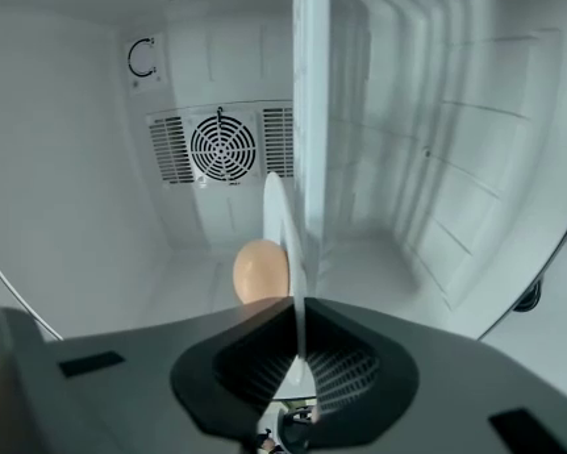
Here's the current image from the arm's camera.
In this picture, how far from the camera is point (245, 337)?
About 7.1 centimetres.
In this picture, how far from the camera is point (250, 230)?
About 31.0 centimetres.
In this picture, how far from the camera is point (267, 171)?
About 25.1 centimetres.
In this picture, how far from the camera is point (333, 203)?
About 28.5 centimetres.
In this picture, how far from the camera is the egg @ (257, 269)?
About 13.8 centimetres.
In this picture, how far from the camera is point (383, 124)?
About 21.3 centimetres.
